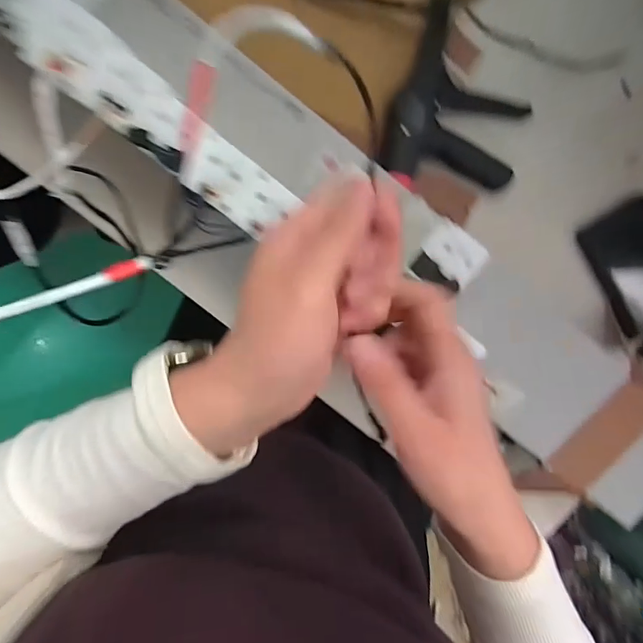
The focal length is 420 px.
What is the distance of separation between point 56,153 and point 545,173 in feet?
1.42

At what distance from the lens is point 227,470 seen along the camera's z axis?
218 millimetres

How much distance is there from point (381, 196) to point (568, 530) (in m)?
0.98

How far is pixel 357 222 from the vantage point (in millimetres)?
184

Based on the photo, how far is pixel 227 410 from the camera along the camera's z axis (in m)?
0.19

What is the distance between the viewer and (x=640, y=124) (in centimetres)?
41.3

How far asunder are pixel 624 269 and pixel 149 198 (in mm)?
464

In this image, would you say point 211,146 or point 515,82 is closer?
point 211,146

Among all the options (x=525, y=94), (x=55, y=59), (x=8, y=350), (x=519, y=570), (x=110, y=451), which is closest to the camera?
(x=110, y=451)

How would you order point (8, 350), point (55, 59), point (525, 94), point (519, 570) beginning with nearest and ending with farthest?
point (519, 570), point (55, 59), point (525, 94), point (8, 350)

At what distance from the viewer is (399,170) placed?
0.40 metres

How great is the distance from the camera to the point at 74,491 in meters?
0.21

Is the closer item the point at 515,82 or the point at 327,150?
the point at 327,150

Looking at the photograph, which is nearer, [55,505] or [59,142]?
[55,505]

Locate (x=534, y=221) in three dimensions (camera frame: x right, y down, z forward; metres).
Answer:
(0.215, -0.101, 0.425)

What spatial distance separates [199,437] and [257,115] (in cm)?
27.9

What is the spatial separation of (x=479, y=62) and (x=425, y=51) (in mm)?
61

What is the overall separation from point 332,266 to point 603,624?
1.00 meters

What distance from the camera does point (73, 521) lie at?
213 mm

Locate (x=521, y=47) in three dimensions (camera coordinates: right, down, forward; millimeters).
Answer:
(196, -269, 401)

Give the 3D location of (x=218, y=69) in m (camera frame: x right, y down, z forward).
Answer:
(-0.084, -0.205, 0.331)

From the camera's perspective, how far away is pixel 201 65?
0.33 m

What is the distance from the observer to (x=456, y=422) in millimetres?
217
